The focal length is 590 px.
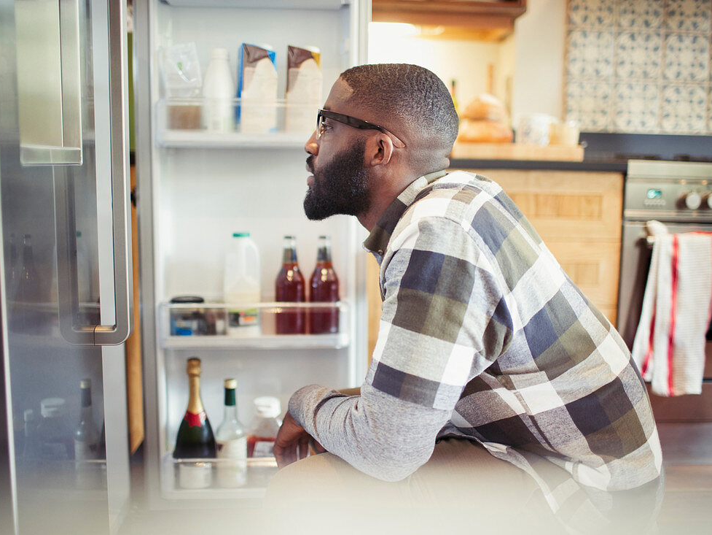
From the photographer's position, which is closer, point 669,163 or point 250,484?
point 250,484

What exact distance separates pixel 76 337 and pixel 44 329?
11 cm

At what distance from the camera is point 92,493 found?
90cm

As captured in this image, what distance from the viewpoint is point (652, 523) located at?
2.76 ft

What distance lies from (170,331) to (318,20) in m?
0.84

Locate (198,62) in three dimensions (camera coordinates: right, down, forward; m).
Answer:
(-0.38, -0.49, 1.43)

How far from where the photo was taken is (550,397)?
2.54 ft

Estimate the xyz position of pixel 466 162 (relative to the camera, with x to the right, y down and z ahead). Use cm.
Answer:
(33, -31, 176)

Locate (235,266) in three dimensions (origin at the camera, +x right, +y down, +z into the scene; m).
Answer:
(-0.30, 0.00, 1.46)

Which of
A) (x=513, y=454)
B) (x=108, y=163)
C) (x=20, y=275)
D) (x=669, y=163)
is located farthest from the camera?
(x=669, y=163)

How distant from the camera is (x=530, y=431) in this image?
0.81 meters

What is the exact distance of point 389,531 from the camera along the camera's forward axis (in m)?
0.80

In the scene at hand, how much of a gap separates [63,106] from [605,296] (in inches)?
61.5

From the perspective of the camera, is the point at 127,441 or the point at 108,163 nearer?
the point at 108,163

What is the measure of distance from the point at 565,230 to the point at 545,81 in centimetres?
113

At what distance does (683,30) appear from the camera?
2.62 meters

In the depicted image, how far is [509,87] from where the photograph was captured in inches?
104

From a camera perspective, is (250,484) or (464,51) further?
(464,51)

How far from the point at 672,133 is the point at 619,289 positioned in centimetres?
128

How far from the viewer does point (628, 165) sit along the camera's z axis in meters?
1.77

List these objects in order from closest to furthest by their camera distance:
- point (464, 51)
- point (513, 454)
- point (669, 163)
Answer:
point (513, 454)
point (669, 163)
point (464, 51)

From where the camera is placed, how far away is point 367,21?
1330 mm

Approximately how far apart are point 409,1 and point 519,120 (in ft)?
2.48
